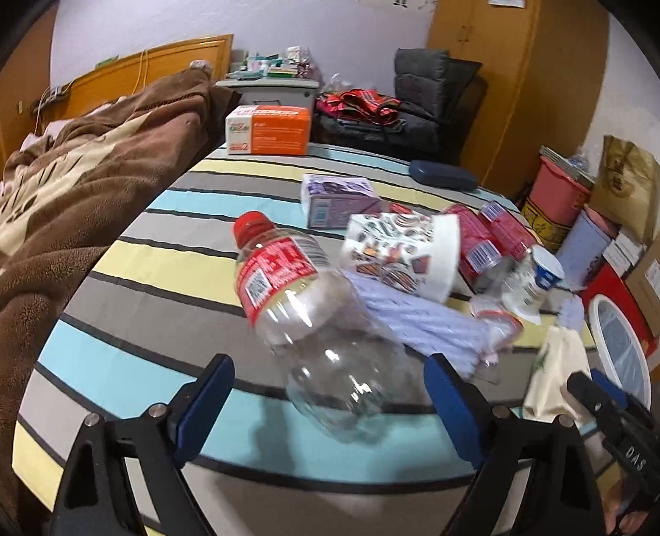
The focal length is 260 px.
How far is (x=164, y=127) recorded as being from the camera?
0.566 metres

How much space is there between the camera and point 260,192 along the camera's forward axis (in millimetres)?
284

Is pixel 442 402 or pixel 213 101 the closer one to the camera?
pixel 442 402

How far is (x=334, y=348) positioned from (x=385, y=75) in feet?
5.129

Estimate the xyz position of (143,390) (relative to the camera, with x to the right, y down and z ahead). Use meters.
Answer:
(-0.112, 0.071, 0.114)

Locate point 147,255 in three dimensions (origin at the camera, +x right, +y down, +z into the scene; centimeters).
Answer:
(-16.1, -1.4, 19.0)

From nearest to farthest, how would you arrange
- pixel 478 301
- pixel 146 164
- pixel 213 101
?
pixel 478 301 < pixel 146 164 < pixel 213 101

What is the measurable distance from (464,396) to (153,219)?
0.962 ft

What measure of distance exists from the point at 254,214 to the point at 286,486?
0.572 feet

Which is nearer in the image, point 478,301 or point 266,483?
point 266,483

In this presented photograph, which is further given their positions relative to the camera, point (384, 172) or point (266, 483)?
point (384, 172)

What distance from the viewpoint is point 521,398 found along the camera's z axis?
144 millimetres

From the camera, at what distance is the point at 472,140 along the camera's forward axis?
818 mm

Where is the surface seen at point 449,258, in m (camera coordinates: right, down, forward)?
(0.074, -0.007, 0.151)

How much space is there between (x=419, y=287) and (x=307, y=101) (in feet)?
3.142

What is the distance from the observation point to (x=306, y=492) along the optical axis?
95 mm

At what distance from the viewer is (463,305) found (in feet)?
0.677

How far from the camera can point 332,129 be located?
798 millimetres

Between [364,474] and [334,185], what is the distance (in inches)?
9.21

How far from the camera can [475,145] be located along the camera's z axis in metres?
0.812

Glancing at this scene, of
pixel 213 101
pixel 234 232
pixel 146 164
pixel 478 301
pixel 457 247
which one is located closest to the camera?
pixel 457 247

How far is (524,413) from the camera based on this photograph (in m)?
0.128

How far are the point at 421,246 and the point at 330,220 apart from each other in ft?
0.352
